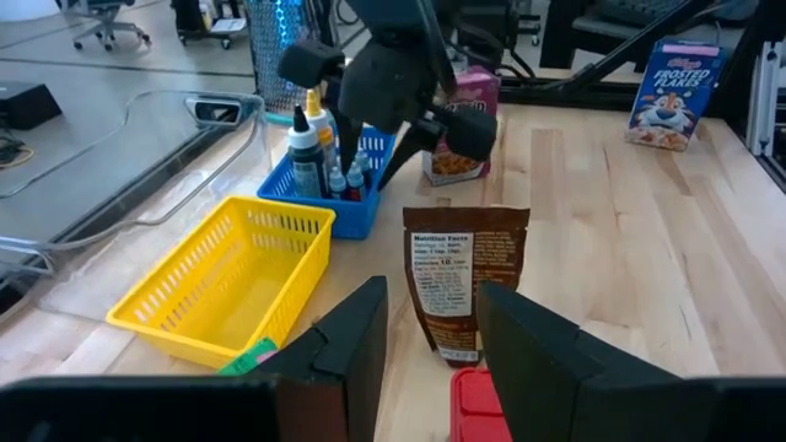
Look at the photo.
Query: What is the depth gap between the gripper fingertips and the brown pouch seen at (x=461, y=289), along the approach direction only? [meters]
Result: 0.142m.
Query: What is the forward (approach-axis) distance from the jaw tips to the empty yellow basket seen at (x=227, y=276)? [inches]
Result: 9.0in.
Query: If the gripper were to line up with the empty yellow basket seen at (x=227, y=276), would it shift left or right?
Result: Left.
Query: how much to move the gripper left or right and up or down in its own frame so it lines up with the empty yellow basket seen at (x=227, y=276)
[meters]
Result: Left 0.166m and down 0.114m.
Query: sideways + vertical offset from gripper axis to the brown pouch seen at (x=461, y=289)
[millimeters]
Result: Right 33mm and down 78mm.
